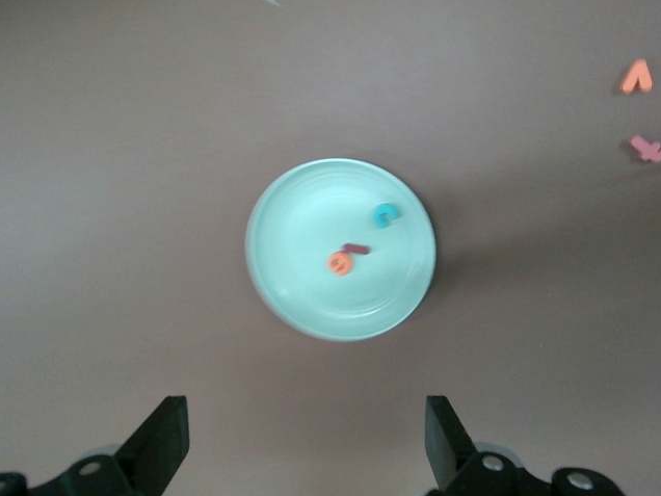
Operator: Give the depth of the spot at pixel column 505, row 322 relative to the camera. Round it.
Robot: About 43 cm.
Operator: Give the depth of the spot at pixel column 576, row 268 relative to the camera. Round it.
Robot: About 40 cm.
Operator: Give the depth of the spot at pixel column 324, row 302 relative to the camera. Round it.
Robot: About 46 cm.
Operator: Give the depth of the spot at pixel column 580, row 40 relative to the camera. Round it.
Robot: About 35 cm.
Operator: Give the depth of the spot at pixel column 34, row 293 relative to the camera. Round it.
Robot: About 55 cm.
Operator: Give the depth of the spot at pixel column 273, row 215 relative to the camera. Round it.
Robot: About 44 cm.
